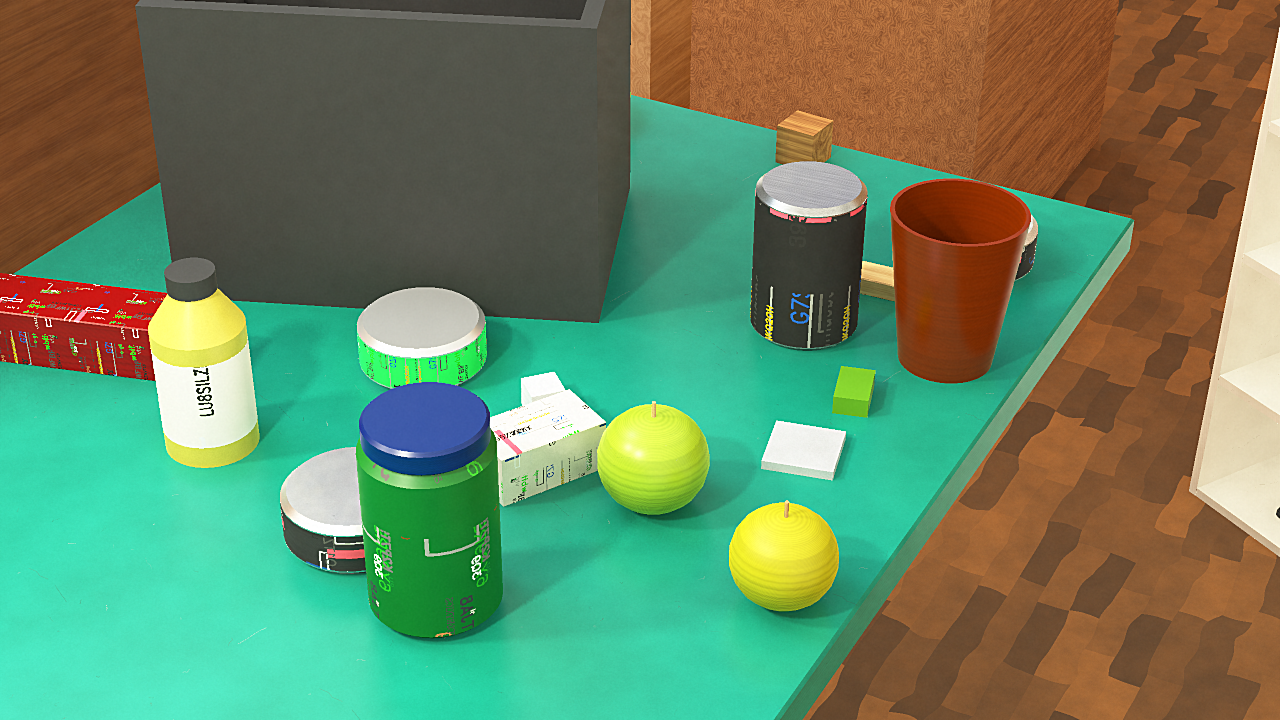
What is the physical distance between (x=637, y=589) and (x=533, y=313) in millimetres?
300

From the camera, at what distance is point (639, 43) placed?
344.4cm

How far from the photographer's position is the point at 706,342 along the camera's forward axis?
136.0 centimetres

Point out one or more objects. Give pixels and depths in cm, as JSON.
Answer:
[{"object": "bottle", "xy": [202, 369], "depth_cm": 119.7}]

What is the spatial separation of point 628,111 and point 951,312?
1.107ft

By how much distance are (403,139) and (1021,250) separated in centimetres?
41.0

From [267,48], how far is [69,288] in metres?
0.214

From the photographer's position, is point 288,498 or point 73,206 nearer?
point 288,498

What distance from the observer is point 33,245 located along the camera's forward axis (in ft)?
5.569

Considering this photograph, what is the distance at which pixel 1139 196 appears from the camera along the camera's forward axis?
3414 millimetres

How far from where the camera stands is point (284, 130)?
1.323 m

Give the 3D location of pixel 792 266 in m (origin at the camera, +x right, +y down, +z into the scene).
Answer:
(0.101, -0.062, 1.313)

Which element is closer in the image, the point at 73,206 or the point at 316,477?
the point at 316,477

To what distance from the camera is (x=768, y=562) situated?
42.98 inches

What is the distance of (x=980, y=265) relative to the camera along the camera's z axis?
1.257 metres

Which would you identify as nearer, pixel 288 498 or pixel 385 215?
pixel 288 498

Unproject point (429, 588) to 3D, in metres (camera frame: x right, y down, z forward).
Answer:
(-0.114, 0.124, 1.077)

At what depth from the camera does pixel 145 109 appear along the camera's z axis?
69.98 inches
